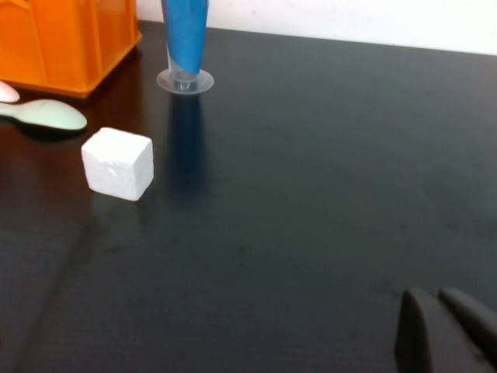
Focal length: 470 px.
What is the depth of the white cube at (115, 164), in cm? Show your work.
Physical size ~ 3.6 cm
Opposite edges: (109, 194), (124, 131)
Apparent size = sqrt((124 - 109)**2 + (194 - 131)**2) = 65 px
Depth = focal length * physical size / apparent size = 470 * 3.6 / 65 = 26.0 cm
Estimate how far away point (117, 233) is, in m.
0.24
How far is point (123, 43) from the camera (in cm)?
37.2
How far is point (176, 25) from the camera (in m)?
0.32
